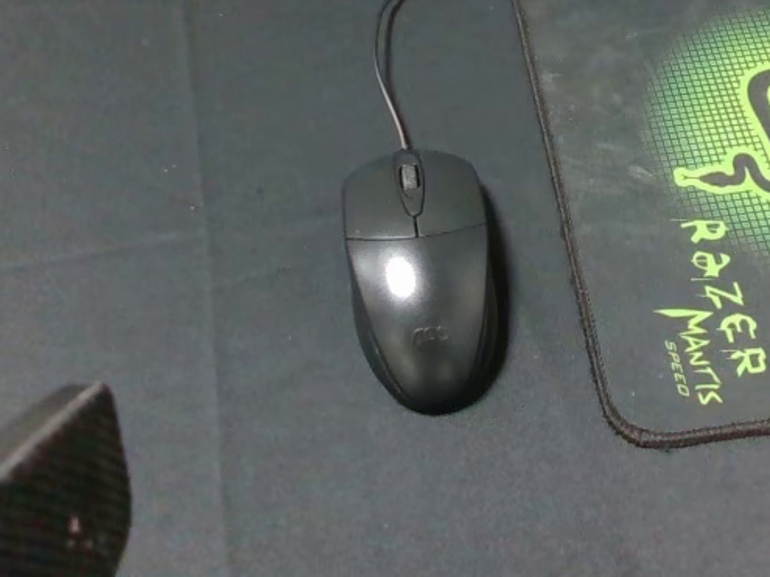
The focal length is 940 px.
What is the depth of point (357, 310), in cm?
35.7
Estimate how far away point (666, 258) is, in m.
0.393
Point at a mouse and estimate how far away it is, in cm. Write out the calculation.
Location: (413, 202)
Edges: (407, 148), (437, 412)
Apparent size = sqrt((437 - 407)^2 + (412 - 148)^2) = 266 px
Physical size ≈ 11.0 cm
Distance from the camera = focal length * physical size / apparent size = 940 * 11.0 / 266 = 38.9 cm
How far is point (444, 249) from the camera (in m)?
0.361
